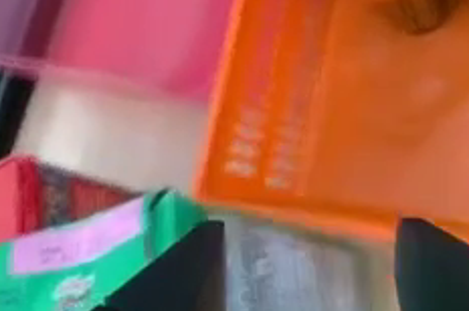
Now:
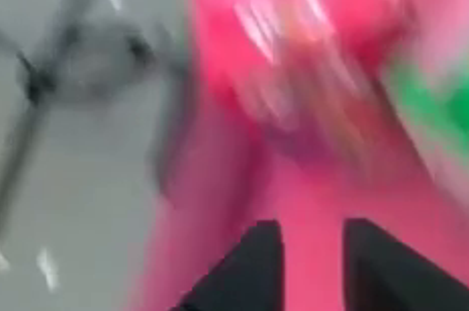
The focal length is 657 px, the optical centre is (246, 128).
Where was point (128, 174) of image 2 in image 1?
hidden
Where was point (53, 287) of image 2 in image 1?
hidden
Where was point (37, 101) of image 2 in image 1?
out of view
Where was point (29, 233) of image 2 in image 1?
hidden
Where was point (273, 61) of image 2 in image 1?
out of view
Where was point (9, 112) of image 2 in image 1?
out of view
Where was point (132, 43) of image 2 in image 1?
out of view
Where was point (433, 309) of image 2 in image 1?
on the gripper
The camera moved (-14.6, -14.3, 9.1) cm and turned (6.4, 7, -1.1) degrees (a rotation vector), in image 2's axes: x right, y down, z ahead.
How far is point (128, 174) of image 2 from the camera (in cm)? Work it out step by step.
Match in image 1: hidden, so can't triangulate
Depth by eye ~ 146.4 cm
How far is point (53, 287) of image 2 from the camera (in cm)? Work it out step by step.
Match in image 1: hidden, so can't triangulate
Depth by eye ~ 144.6 cm
